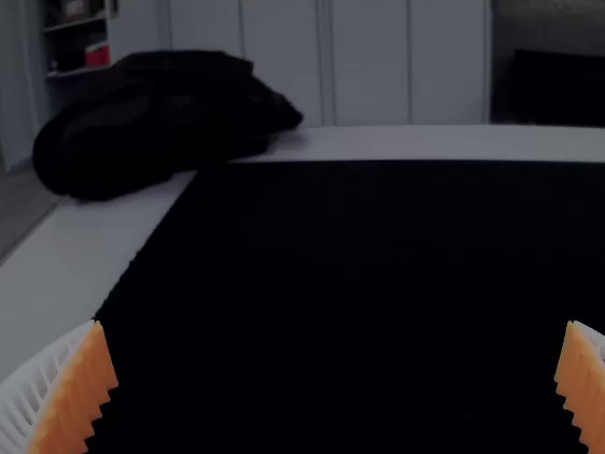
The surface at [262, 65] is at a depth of 11ft.
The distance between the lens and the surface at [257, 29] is 11ft.
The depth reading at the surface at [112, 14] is 10ft.
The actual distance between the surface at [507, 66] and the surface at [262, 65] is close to 5ft.
